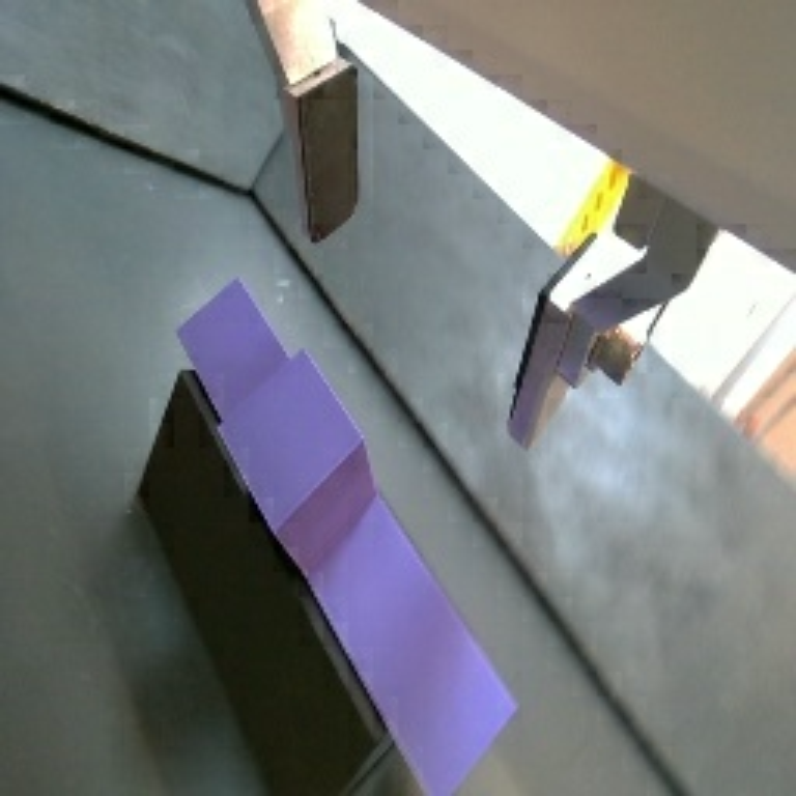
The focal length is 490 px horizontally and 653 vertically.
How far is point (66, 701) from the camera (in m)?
0.140
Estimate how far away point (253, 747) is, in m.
0.163
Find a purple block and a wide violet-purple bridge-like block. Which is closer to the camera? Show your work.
Purple block: at (234, 349), depth: about 18.5 cm
Wide violet-purple bridge-like block: at (306, 464), depth: about 13.0 cm
Comparison: 13.0 < 18.5
Closer: wide violet-purple bridge-like block
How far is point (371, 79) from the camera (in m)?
0.557
